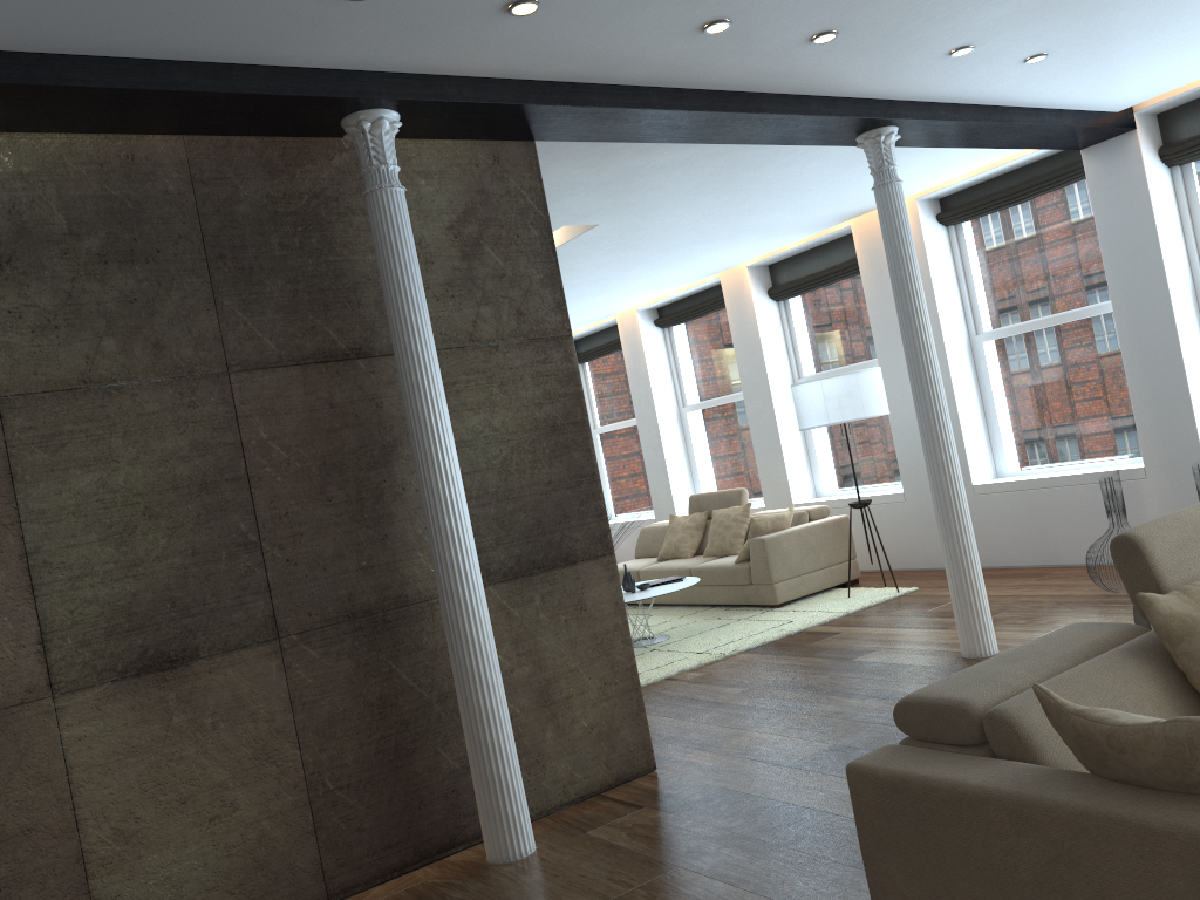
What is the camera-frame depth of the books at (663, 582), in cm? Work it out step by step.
Edge pixels: (637, 586), (683, 577)
Real size across the view ≈ 36.8 cm
Size in the image = √((683 - 637)² + (586 - 577)²) = 47 px
Focal length ≈ 1040 px
Depth = focal length · real size / size in the image = 1040 · 36.8 / 47 = 814.3 cm
